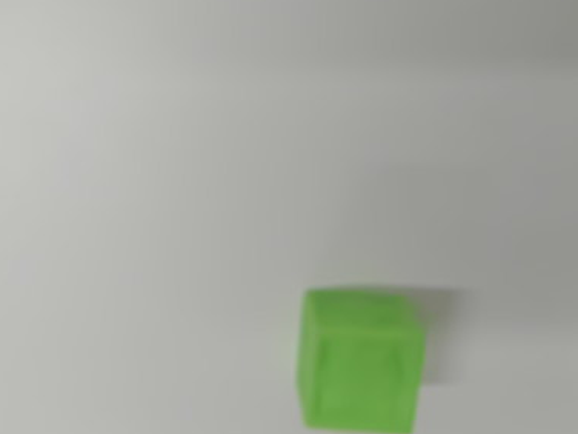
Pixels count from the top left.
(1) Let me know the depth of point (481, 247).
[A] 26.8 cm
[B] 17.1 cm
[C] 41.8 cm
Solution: C
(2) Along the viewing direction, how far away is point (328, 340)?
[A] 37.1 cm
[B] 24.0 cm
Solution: A
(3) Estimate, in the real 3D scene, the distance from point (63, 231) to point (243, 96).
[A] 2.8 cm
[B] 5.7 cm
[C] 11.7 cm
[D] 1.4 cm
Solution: C
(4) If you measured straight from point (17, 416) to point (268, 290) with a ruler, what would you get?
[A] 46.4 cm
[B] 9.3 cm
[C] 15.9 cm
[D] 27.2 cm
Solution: C
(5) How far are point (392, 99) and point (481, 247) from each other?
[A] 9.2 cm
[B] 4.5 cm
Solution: A
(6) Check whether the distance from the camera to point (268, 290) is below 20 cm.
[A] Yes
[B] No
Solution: B
